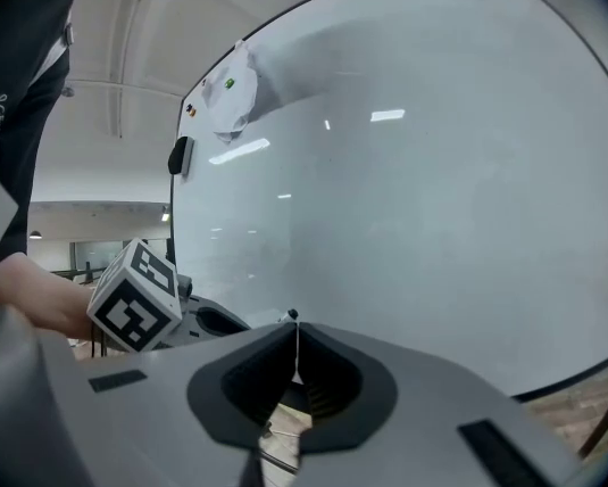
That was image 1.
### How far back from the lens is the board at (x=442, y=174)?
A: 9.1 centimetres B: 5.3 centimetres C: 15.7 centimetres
C

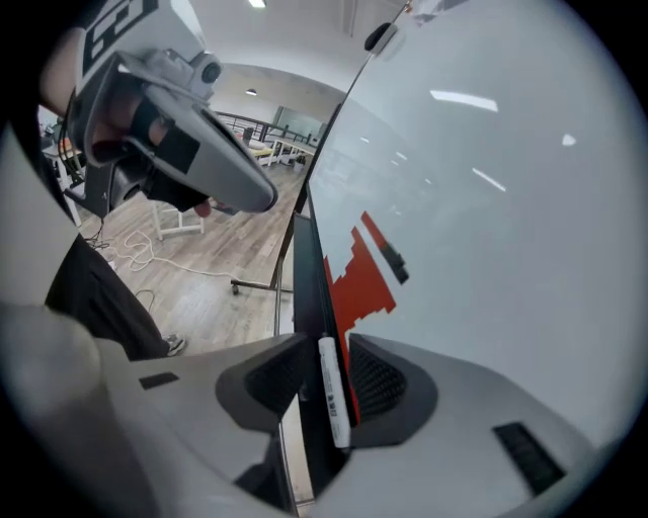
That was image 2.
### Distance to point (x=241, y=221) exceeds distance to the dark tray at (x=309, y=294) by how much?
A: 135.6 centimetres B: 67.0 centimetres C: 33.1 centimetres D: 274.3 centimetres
A

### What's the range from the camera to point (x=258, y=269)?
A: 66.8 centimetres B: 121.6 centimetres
B

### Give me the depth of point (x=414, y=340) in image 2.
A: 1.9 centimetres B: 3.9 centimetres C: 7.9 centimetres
C

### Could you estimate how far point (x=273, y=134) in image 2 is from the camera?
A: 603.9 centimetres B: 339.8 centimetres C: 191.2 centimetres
B

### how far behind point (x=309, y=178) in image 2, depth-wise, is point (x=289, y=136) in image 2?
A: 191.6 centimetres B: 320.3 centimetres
B

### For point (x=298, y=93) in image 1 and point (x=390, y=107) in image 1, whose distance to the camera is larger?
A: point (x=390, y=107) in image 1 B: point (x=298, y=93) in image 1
B

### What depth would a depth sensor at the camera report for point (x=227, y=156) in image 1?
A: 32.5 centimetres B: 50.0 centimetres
A

